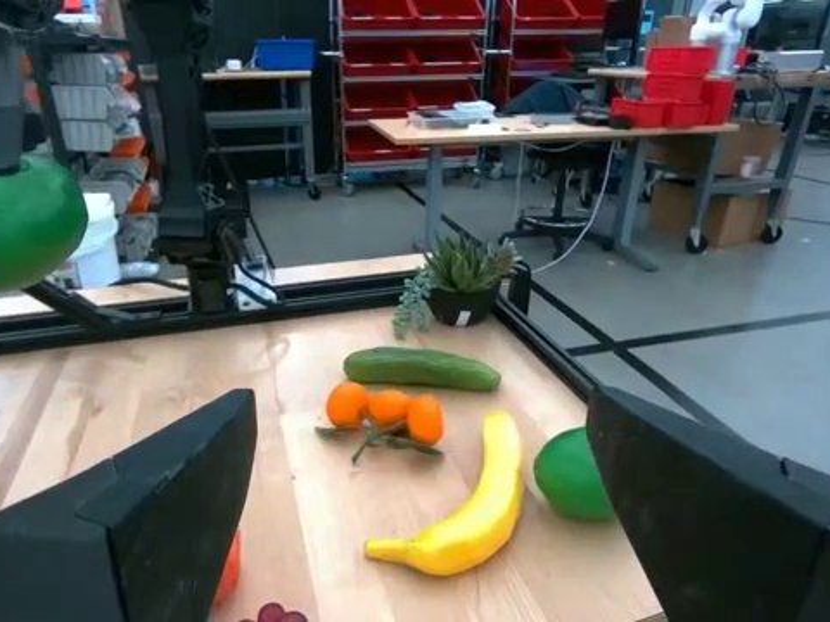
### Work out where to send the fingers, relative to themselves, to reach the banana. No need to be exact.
Looks like 5 centimetres to the right, 22 centimetres down and 20 centimetres forward.

